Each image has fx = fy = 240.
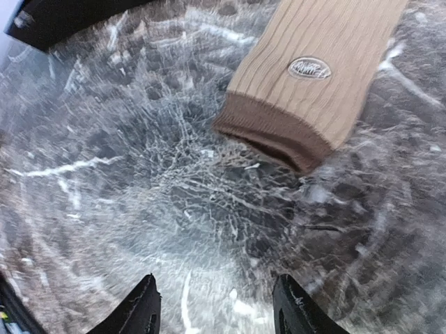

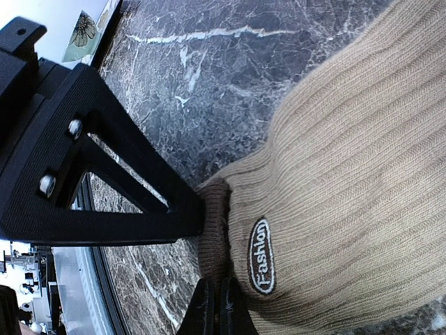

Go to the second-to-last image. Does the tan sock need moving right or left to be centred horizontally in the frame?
left
